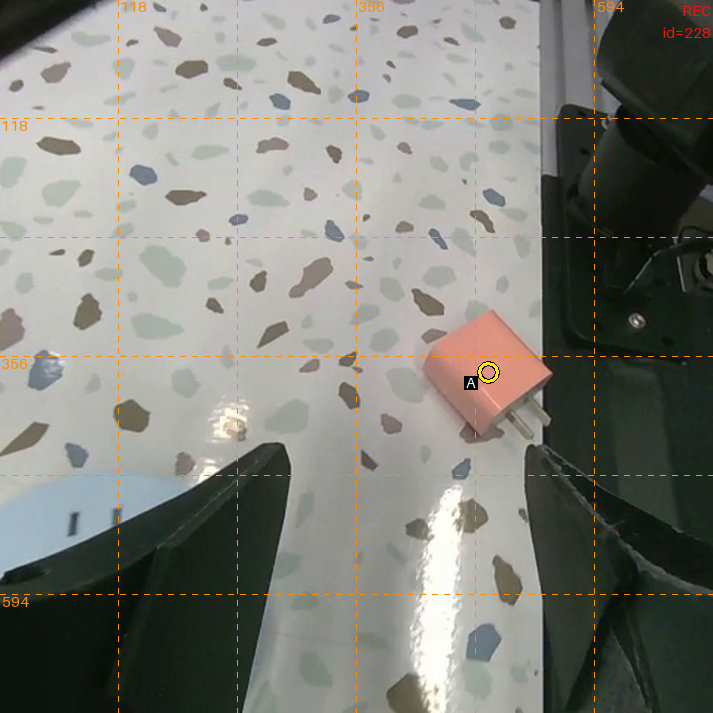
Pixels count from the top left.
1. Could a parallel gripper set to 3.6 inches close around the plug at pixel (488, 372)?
yes
